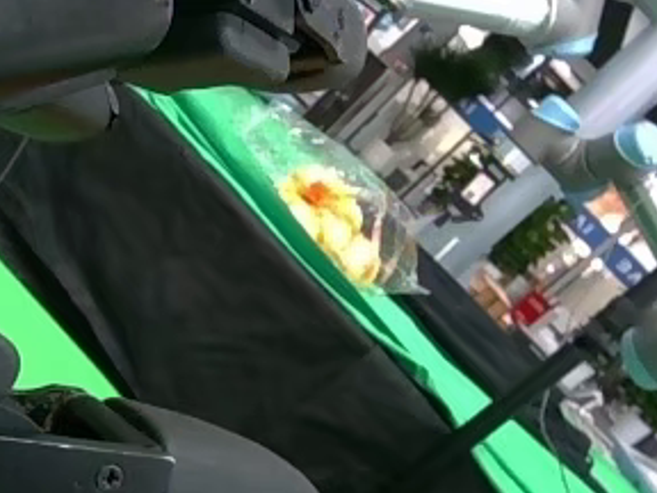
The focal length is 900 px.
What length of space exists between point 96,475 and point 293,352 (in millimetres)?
872

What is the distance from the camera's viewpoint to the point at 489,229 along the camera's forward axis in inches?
64.49

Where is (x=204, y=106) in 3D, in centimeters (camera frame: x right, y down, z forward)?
(-13.7, -15.3, 98.2)

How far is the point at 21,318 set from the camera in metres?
0.59

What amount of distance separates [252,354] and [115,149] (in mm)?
263

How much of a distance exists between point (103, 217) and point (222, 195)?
0.434 feet

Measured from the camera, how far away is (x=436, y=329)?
1187 mm

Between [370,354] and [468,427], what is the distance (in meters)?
0.12

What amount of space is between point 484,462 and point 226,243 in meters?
0.35

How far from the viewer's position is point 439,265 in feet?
4.93

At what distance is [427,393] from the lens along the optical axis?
0.97m

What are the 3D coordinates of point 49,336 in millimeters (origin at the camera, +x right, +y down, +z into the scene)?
(-194, 63, 604)

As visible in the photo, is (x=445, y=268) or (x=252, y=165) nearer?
(x=252, y=165)

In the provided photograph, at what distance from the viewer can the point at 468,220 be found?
164.2 cm

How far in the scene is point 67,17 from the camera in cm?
6.5

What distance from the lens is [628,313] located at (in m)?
0.92

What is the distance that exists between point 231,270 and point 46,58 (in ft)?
2.93

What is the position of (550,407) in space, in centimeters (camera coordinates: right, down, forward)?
(31.1, 23.0, 132.2)

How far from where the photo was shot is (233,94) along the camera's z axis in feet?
3.46
